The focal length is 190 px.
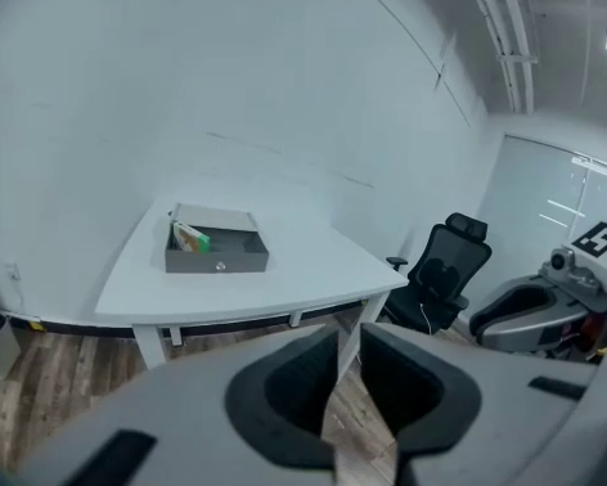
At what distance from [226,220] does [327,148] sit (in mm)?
656

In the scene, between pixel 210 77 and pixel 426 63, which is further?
pixel 426 63

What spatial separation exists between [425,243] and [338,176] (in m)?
1.483

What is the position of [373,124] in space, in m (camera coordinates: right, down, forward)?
(0.394, -0.720, 0.986)

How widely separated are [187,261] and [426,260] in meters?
1.622

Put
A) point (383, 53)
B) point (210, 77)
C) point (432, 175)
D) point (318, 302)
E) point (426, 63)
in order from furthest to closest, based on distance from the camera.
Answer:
point (432, 175) → point (426, 63) → point (383, 53) → point (210, 77) → point (318, 302)

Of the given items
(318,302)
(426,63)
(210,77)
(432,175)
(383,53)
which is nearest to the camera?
(318,302)

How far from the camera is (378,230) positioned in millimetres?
1411

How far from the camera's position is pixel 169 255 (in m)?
0.381

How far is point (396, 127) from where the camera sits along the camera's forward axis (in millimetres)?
1068

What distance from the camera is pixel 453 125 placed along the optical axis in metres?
1.321

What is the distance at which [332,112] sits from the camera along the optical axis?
85.8 centimetres

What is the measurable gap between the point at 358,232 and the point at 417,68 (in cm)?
129.0

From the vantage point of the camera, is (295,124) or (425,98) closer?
(295,124)

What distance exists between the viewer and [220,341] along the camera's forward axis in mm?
1069

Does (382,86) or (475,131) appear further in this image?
(475,131)

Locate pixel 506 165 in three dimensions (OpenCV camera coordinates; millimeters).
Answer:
(2478, -979, 1479)

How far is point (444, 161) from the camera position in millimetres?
1476

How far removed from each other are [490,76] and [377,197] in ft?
8.496

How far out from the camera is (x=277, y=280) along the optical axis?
0.498 meters

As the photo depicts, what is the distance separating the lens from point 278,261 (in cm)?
58.7

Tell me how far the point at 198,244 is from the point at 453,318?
142.2cm

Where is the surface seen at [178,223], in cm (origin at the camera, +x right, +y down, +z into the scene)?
(-31.4, -4.6, 46.1)
